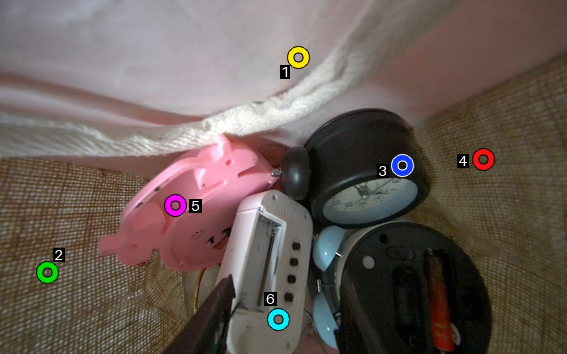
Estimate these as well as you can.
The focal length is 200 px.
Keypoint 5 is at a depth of 116 mm.
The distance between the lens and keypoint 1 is 64 mm.
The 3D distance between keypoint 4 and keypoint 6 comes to 142 mm.
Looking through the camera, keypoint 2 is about 105 mm away.
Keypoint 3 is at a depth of 118 mm.
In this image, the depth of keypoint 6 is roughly 108 mm.
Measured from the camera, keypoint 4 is 112 mm away.
